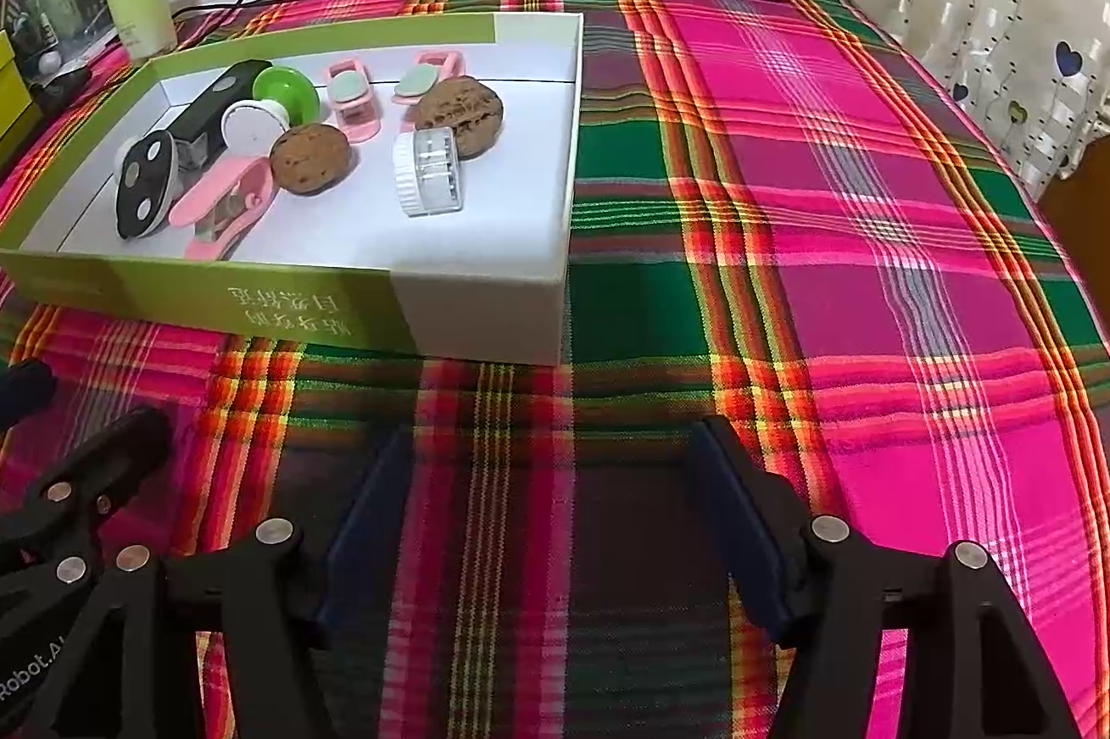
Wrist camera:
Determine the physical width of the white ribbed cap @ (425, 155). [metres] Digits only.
0.019
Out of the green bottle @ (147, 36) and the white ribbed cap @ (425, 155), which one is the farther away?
green bottle
